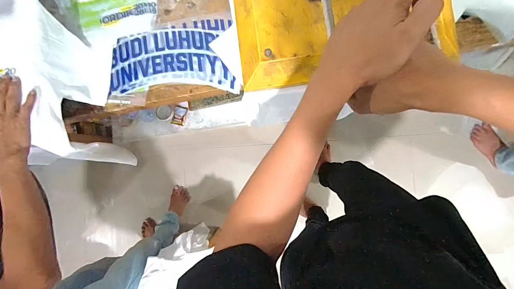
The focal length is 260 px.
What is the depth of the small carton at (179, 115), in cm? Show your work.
Edge pixels: (181, 105), (176, 125)
Physical span ~ 10.8 cm
Span in pixels = sqrt((181 - 176)**2 + (125 - 105)**2) = 21 px
Depth = focal length * physical span / span in pixels = 260 * 10.8 / 21 = 133.7 cm
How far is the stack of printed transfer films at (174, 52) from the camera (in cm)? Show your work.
Edge pixels: (110, 86), (240, 85)
Physical span ~ 33.8 cm
Span in pixels = sqrt((240 - 110)**2 + (86 - 85)**2) = 130 px
Depth = focal length * physical span / span in pixels = 260 * 33.8 / 130 = 67.6 cm
